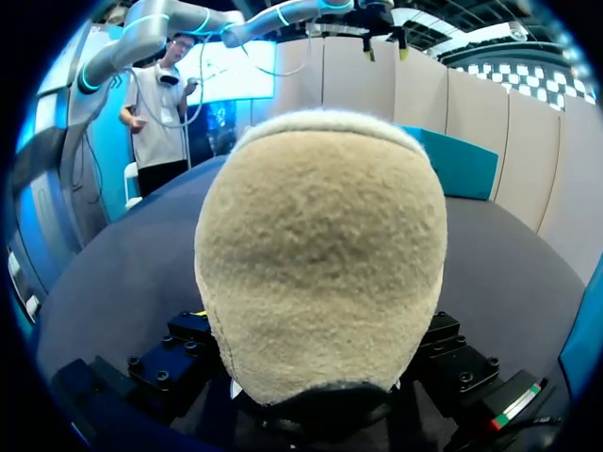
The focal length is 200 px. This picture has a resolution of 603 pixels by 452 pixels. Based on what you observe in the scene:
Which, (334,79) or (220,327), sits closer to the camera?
(220,327)

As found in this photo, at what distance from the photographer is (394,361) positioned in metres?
0.05

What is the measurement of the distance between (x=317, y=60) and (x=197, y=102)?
3.864 feet

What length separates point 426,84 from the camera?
1.35 metres

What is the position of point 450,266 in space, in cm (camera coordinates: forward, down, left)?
(17.7, 3.8, -14.9)

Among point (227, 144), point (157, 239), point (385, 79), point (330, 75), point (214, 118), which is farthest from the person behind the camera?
point (227, 144)

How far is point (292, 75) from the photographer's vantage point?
147.4 centimetres

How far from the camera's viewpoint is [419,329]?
50 millimetres

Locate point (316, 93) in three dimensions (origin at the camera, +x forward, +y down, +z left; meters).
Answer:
(1.544, -1.301, -0.016)

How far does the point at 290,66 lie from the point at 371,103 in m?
0.87

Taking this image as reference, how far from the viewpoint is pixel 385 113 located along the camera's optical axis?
1496 millimetres

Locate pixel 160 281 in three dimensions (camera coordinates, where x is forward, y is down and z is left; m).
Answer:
(0.147, 0.048, 0.151)

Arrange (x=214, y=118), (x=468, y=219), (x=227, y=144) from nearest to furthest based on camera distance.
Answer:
1. (x=468, y=219)
2. (x=214, y=118)
3. (x=227, y=144)

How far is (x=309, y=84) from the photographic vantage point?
150.4 cm

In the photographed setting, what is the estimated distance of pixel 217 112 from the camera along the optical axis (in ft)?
5.50

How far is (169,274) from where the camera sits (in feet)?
0.52

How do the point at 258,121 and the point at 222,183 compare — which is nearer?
the point at 222,183

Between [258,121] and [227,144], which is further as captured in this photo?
[227,144]

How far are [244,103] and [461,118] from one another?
235.2 centimetres

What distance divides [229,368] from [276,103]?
2091 millimetres

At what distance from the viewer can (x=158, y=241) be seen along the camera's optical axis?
206 mm

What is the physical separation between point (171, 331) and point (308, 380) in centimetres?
6.1
